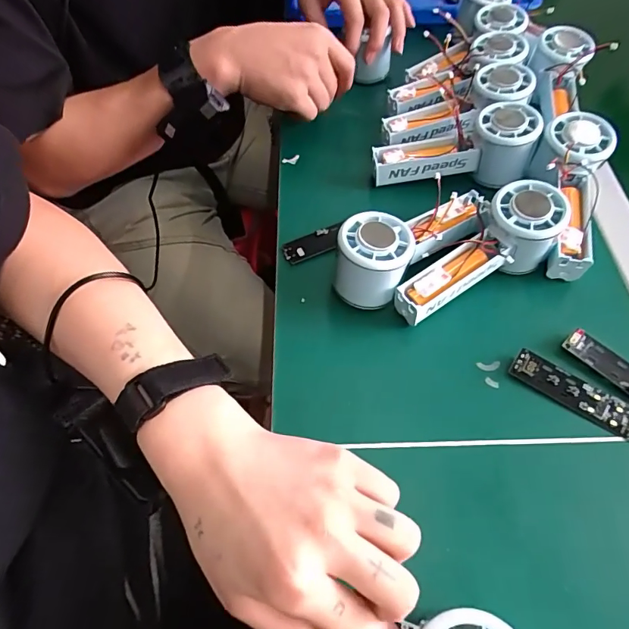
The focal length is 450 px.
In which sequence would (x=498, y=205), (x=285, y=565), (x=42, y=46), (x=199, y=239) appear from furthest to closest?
(x=199, y=239) → (x=42, y=46) → (x=498, y=205) → (x=285, y=565)

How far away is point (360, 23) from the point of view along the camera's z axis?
0.46 m

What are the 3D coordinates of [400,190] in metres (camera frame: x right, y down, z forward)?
(0.086, -0.124, 0.446)

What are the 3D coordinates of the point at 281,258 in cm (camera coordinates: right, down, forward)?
(-3.0, -5.0, 40.2)

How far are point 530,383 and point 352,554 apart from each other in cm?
20.3

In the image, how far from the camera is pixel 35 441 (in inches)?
12.06

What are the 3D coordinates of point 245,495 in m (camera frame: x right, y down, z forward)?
(-0.033, 0.087, 0.216)

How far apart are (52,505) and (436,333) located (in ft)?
0.99

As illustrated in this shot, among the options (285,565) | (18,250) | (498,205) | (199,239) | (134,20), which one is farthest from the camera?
(134,20)

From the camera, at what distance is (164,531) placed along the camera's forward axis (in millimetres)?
330

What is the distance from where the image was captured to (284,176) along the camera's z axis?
46.5cm

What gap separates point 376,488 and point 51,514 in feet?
0.72

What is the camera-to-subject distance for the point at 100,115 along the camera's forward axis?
1.414ft

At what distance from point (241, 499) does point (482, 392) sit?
0.20m

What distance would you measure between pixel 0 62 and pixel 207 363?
14.03 inches

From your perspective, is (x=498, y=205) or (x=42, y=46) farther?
(x=42, y=46)

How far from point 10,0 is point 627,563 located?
2.118ft

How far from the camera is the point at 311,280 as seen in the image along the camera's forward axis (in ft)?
1.26

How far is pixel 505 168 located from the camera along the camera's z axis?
1.386ft

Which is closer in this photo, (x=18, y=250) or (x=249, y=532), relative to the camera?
(x=249, y=532)

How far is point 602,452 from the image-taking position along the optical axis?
0.31 meters

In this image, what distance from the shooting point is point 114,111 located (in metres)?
0.43

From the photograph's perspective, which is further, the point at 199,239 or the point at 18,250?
the point at 199,239
